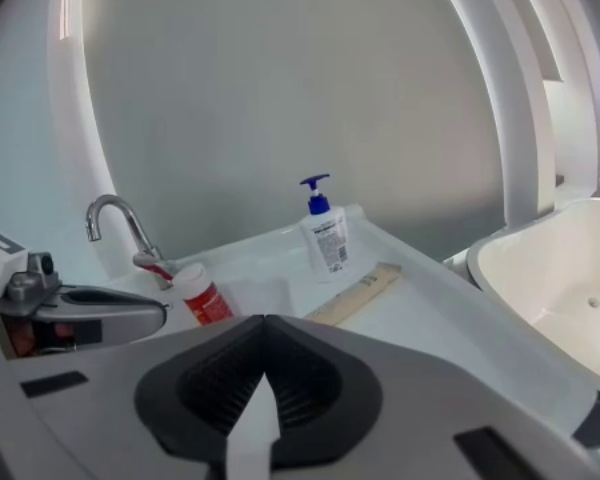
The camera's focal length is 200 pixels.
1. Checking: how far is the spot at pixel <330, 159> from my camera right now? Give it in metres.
around 0.556 metres
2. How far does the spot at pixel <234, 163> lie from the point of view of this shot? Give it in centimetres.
around 53.0 centimetres
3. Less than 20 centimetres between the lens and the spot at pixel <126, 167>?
no
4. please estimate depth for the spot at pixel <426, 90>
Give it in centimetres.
around 50.0 centimetres
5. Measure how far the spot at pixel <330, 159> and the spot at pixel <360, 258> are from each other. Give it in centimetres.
around 32.5 centimetres
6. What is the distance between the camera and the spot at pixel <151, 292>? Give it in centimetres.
around 43.4 centimetres
